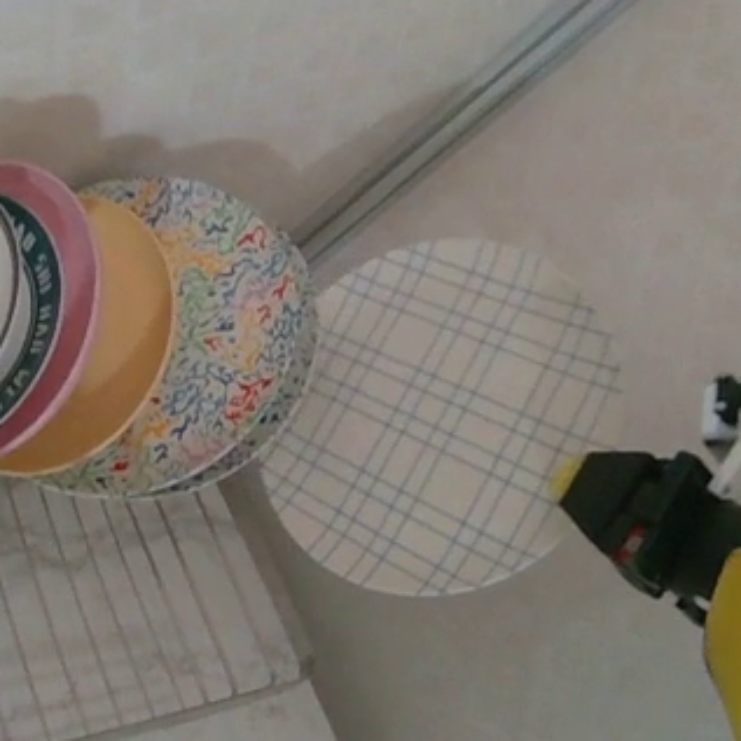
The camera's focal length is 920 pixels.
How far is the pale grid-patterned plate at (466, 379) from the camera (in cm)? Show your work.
Physical size: about 24.3 cm
Edge pixels: (394, 591), (508, 247)
Apparent size = sqrt((508 - 394)^2 + (591 - 247)^2) = 362 px
Distance from the camera = focal length * physical size / apparent size = 920 * 24.3 / 362 = 61.8 cm
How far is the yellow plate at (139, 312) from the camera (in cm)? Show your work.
Physical size: about 17.3 cm
Edge pixels: (57, 471), (145, 224)
Apparent size = sqrt((145 - 57)^2 + (471 - 224)^2) = 262 px
Distance from the camera = focal length * physical size / apparent size = 920 * 17.3 / 262 = 60.7 cm
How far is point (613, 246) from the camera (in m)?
0.775
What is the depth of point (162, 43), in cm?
64.8
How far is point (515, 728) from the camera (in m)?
0.743
